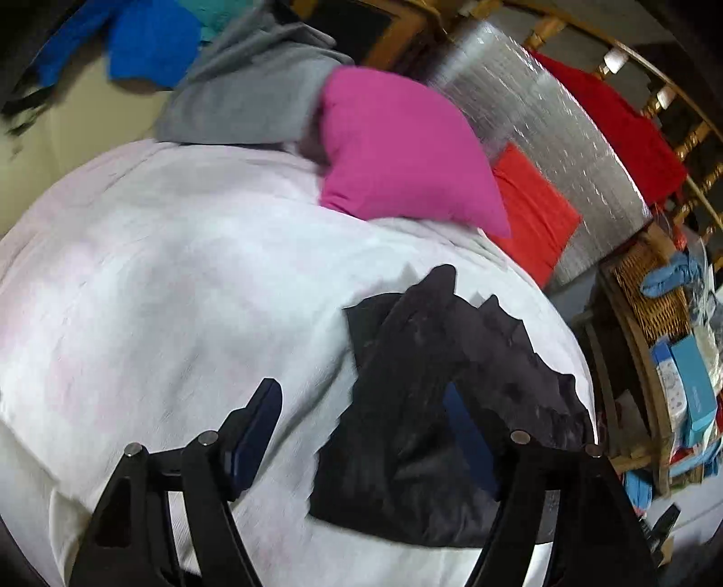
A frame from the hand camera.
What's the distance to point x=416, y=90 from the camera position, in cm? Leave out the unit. 39.6
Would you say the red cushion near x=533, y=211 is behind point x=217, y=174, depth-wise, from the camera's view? Yes
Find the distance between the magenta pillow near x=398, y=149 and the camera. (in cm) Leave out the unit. 37.2
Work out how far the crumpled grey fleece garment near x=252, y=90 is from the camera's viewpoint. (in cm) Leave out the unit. 32.2
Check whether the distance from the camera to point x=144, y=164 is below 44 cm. Yes
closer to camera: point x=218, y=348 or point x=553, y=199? point x=218, y=348
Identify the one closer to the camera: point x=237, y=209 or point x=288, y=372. point x=288, y=372
